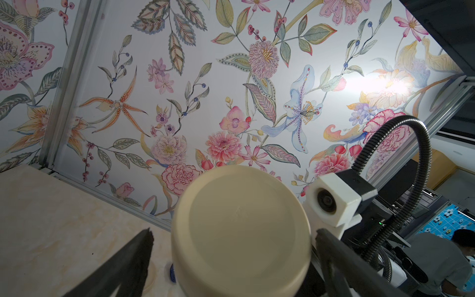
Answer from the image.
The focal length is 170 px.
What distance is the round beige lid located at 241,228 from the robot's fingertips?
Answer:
0.4 inches
